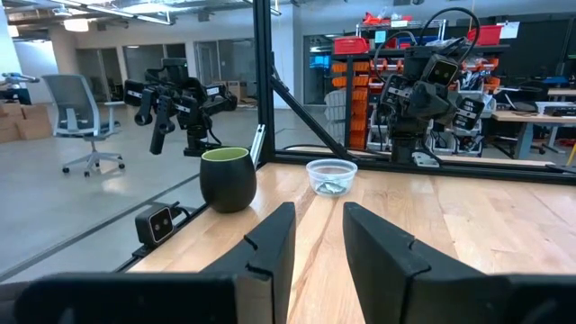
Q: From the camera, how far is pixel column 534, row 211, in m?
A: 0.509
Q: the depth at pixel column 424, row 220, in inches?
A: 19.3
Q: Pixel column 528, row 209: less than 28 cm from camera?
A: No.
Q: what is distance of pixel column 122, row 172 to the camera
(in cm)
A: 337.8
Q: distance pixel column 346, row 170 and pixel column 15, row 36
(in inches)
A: 257.2
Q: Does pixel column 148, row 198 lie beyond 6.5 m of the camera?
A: No.
